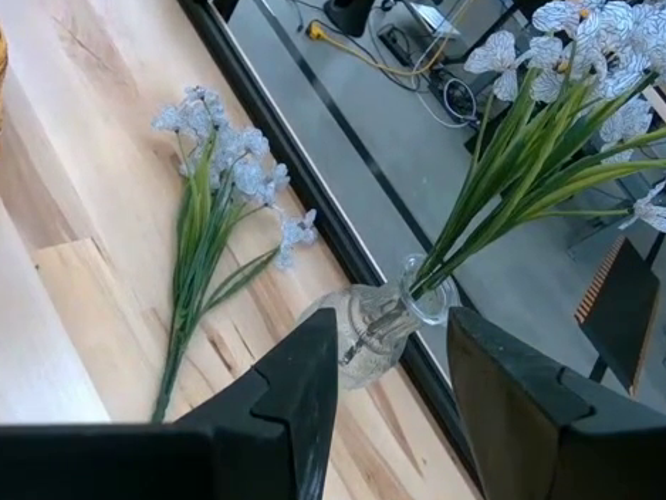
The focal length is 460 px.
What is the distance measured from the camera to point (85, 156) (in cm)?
34.4

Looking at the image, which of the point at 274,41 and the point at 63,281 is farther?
the point at 274,41

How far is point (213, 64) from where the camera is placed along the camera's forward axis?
474 millimetres

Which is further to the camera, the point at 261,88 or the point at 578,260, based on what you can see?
the point at 578,260

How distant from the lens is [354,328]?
310 millimetres

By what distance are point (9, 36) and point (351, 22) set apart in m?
2.49

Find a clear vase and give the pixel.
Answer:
(379, 327)

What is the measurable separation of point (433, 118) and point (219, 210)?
2486 millimetres

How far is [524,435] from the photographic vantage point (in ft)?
0.22

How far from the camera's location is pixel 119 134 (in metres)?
0.37

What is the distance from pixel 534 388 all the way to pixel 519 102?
0.20m

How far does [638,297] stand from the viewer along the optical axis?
293.3cm

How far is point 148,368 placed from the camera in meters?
0.29

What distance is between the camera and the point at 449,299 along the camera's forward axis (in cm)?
28.7

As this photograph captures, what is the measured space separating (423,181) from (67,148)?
202.6cm

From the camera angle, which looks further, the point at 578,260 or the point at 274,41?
the point at 578,260

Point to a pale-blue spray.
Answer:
(209,220)

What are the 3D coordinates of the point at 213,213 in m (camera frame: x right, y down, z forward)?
(-0.092, -0.028, 0.358)

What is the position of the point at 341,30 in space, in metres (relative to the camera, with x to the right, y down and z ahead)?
(0.051, -1.237, 2.566)
